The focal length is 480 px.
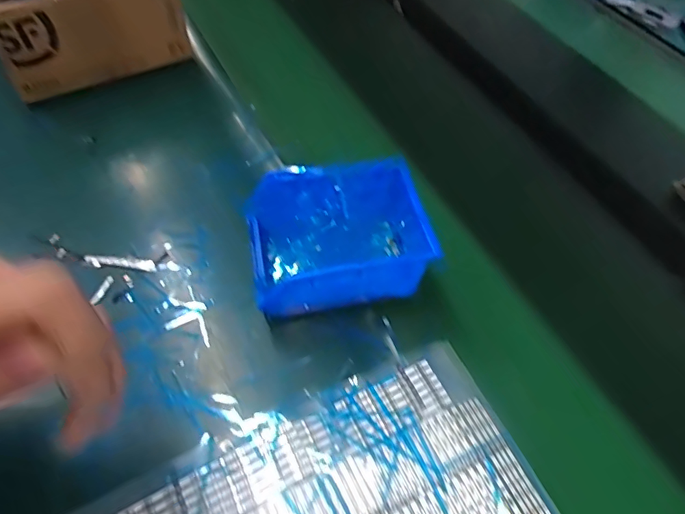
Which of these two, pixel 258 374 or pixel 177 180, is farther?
pixel 177 180

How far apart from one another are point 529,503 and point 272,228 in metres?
0.286

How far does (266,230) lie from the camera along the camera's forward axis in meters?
0.421

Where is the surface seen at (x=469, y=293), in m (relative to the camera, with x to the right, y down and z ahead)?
(0.150, 0.044, 0.565)

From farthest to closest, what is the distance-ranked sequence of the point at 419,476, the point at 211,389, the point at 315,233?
the point at 315,233, the point at 211,389, the point at 419,476

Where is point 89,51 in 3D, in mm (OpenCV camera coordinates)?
(-275, -224, 531)

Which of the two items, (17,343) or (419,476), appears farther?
(419,476)

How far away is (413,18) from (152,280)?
0.578m

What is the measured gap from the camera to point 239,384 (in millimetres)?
363

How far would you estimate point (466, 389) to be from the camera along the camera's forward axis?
1.217 ft

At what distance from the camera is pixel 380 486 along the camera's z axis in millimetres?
325

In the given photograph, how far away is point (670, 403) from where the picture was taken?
1.563 ft

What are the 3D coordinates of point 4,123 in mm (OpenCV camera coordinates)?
(-504, -199, 729)

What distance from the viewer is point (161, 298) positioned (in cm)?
40.9

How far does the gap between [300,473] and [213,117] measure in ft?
2.026

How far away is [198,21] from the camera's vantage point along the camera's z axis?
39.11 inches

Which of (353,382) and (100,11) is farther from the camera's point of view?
(100,11)

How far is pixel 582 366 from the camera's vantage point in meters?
0.525

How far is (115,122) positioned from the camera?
77.5 cm

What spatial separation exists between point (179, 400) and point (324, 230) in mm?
178

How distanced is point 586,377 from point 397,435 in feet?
0.946

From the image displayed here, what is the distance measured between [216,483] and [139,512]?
0.050m

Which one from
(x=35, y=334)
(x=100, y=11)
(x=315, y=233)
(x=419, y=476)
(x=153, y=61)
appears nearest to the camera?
(x=35, y=334)
